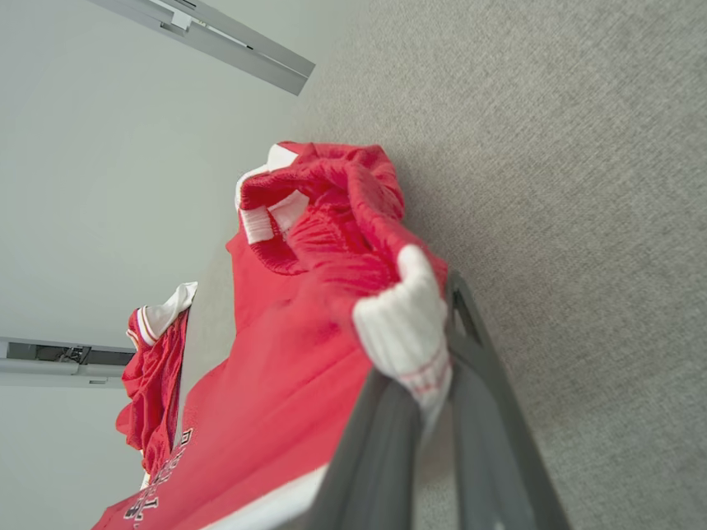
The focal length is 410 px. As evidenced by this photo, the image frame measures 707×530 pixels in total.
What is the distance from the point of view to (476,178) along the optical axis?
178 mm

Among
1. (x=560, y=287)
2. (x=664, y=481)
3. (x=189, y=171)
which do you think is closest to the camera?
(x=664, y=481)

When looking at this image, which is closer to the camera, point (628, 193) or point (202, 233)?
point (628, 193)

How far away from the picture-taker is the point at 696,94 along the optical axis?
0.107m

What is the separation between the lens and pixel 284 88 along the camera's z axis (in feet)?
2.594

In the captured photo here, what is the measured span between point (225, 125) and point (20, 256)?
0.559 meters

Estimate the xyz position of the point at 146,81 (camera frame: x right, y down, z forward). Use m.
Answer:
(-0.357, -0.320, 0.746)

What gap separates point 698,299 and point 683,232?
0.067 ft

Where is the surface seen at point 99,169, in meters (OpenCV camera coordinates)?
(-0.495, -0.188, 0.866)

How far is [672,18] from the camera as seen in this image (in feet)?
0.379

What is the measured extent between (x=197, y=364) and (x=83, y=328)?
2.833 feet

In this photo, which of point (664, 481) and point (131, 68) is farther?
point (131, 68)

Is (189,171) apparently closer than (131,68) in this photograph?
No

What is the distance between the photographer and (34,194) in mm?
879

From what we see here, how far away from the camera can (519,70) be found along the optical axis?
0.167m

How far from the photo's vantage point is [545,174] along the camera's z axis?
149 millimetres

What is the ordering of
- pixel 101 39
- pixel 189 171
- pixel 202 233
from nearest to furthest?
pixel 101 39 < pixel 189 171 < pixel 202 233

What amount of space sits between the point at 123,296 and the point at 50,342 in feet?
0.877

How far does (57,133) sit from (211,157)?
0.843ft

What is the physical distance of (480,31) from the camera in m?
0.193

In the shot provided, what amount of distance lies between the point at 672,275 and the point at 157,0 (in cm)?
79.0

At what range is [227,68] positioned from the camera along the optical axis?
74.9 centimetres

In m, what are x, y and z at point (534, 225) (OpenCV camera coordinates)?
(0.071, -0.016, 0.150)
